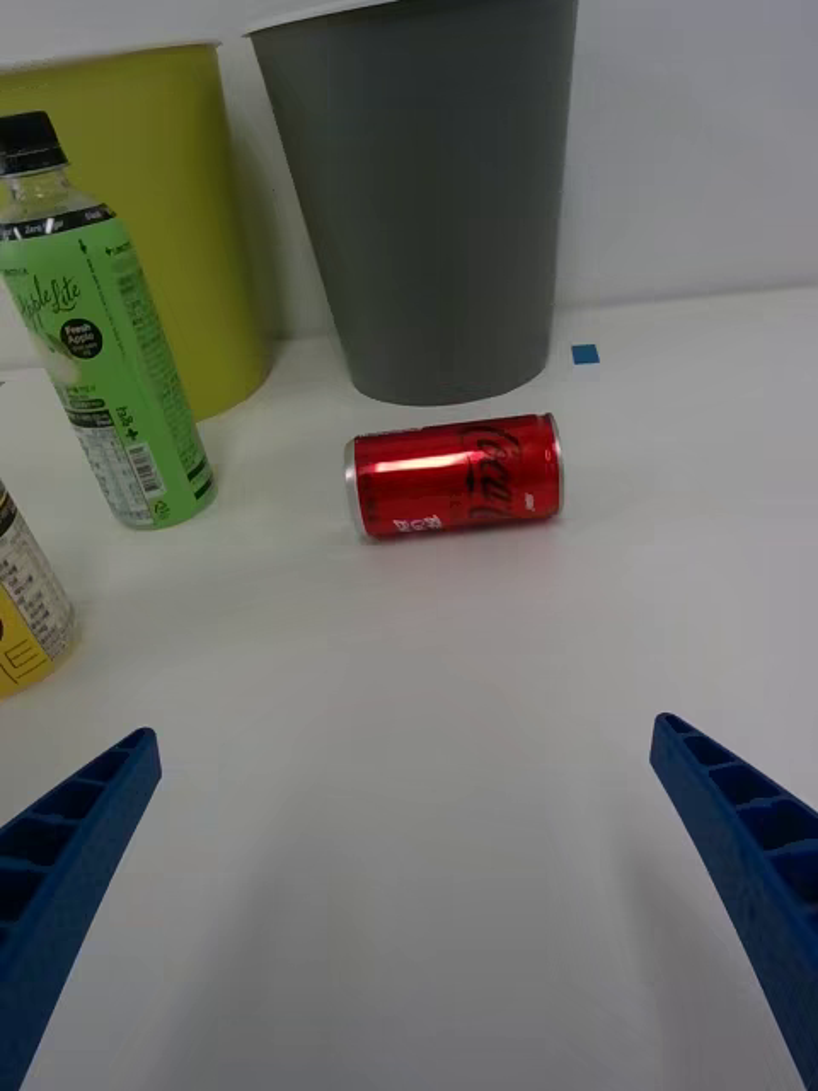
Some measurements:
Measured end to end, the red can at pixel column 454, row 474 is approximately 10.0cm.
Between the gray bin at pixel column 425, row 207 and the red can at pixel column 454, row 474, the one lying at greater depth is the gray bin.
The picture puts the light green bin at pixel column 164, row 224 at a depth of 42.3cm.
